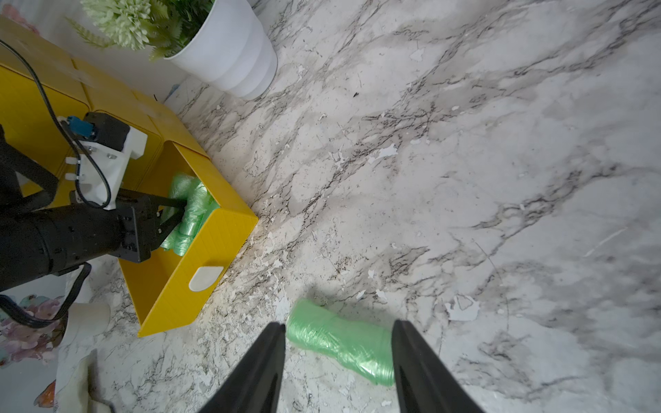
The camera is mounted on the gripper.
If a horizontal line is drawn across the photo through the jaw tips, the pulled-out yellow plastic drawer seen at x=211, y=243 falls above it.
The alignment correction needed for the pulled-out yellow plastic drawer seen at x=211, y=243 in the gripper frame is 5.8 in left and 3.0 in down.
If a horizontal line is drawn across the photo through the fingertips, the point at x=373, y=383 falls below it.
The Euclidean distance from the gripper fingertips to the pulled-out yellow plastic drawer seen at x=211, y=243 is 9.3 in.
